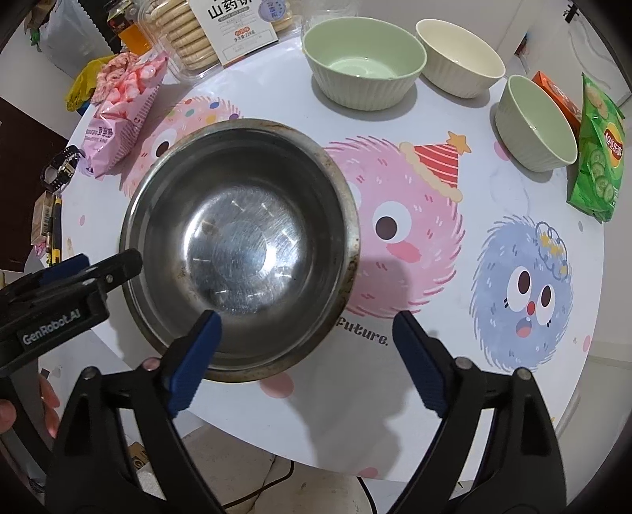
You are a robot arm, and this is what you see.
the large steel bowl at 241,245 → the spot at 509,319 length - 257 mm.
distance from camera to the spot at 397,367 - 170 mm.
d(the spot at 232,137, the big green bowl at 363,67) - 177 mm.
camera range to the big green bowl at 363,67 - 212 mm.
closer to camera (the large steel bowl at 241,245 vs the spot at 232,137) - The spot at 232,137.
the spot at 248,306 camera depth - 189 mm.
